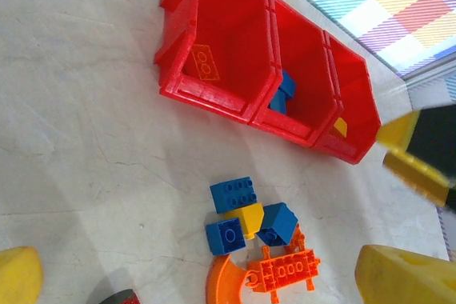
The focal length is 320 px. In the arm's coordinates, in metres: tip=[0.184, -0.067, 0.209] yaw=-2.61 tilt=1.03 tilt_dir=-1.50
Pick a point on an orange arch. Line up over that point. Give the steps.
Orange arch: pixel (228, 303)
Spot straight below the gripper: (46, 276)
Gap right in the picture ≈ 0.168 m
Gap up in the picture ≈ -0.024 m
Picture right, in the arm's axes = (cos(yaw), sin(yaw)) = (cos(-2.61), sin(-2.61)) = (-0.862, -0.507)
Picture up, in the arm's axes = (-sin(yaw), cos(yaw)) = (0.507, -0.862)
Move = gap right * picture right + gap up * picture up = 0.168 * (-0.862, -0.507) + (-0.024) * (0.507, -0.862) = (-0.157, -0.064) m
Goal = tip + move = (0.184, -0.067) + (-0.157, -0.064) = (0.027, -0.131) m
Length of the move = sqrt((-0.157)^2 + (-0.064)^2) = 0.170 m
Already lined up (within 0.02 m)? 0.170 >= 0.02, so no
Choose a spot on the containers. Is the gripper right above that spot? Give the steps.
Containers: pixel (224, 23)
Spot straight below the gripper: (46, 276)
Gap right in the picture ≈ 0.176 m
Gap up in the picture ≈ 0.333 m
Picture right, in the arm's axes = (cos(yaw), sin(yaw)) = (cos(-2.61), sin(-2.61)) = (-0.862, -0.507)
Picture up, in the arm's axes = (-sin(yaw), cos(yaw)) = (0.507, -0.862)
Move = gap right * picture right + gap up * picture up = 0.176 * (-0.862, -0.507) + 0.333 * (0.507, -0.862) = (0.017, -0.376) m
Goal = tip + move = (0.184, -0.067) + (0.017, -0.376) = (0.201, -0.443) m
Length of the move = sqrt(0.017^2 + (-0.376)^2) = 0.376 m
Lined up (within 0.02 m)? 0.376 >= 0.02, so no
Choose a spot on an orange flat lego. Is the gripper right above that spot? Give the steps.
Orange flat lego: pixel (207, 62)
Spot straight below the gripper: (46, 276)
Gap right in the picture ≈ 0.139 m
Gap up in the picture ≈ 0.245 m
Picture right, in the arm's axes = (cos(yaw), sin(yaw)) = (cos(-2.61), sin(-2.61)) = (-0.862, -0.507)
Picture up, in the arm's axes = (-sin(yaw), cos(yaw)) = (0.507, -0.862)
Move = gap right * picture right + gap up * picture up = 0.139 * (-0.862, -0.507) + 0.245 * (0.507, -0.862) = (0.004, -0.282) m
Goal = tip + move = (0.184, -0.067) + (0.004, -0.282) = (0.188, -0.349) m
Length of the move = sqrt(0.004^2 + (-0.282)^2) = 0.282 m
Lined up (within 0.02 m)? 0.282 >= 0.02, so no
